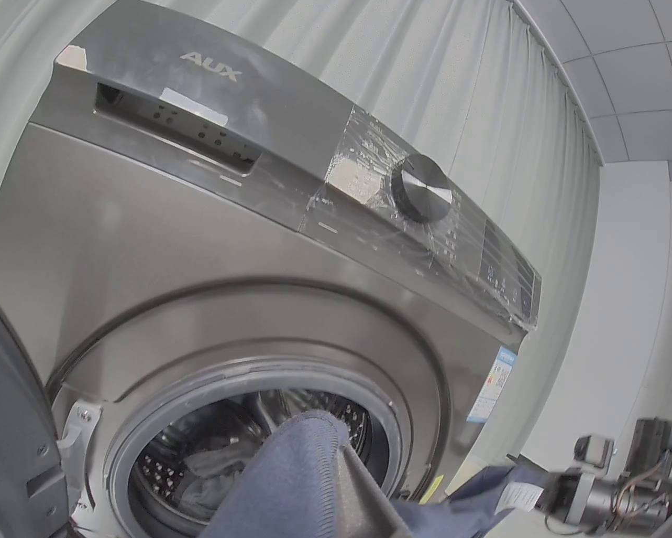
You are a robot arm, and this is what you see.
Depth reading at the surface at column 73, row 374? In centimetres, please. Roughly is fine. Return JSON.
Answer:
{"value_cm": 14}
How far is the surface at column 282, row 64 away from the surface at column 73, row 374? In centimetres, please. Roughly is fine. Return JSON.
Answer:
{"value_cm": 28}
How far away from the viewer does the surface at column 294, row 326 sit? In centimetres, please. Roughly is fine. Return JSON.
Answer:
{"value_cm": 21}
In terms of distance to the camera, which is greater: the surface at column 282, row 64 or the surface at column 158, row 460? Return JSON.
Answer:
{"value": "surface at column 158, row 460"}
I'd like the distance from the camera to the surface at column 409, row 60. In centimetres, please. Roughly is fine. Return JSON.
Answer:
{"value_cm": 86}
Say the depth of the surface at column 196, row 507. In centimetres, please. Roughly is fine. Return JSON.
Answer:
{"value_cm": 27}
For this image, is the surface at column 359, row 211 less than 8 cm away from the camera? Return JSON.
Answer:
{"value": false}
